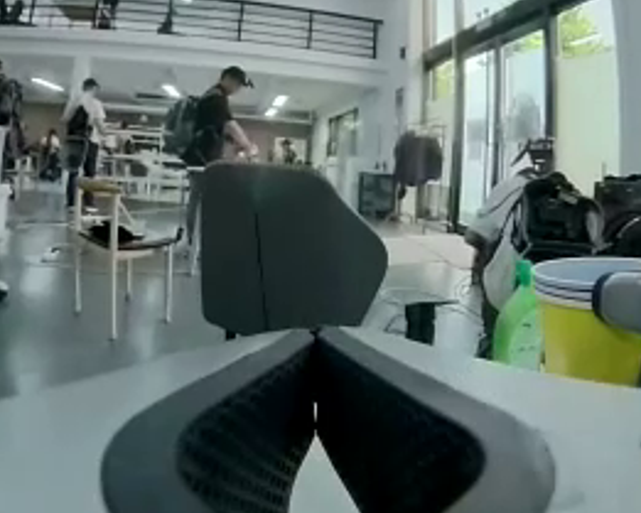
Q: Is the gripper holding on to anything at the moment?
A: No, nothing
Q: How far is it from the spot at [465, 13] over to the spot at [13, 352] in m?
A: 5.38 meters
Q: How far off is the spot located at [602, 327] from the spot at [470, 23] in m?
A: 5.00 meters
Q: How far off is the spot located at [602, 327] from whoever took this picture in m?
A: 0.16 meters
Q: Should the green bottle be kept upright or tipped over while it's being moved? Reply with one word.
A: Upright
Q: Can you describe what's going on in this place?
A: This is a large, bright indoor space with a grey floor, tall windows on the right and a railed upper level. A white surface lies in front of the camera, with a dark chair back just beyond it and a few people standing further off. Bags, a green bottle and a yellow container are on the right side.
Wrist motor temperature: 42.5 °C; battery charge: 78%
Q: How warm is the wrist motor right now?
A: The wrist motor is at 42.5 °C.
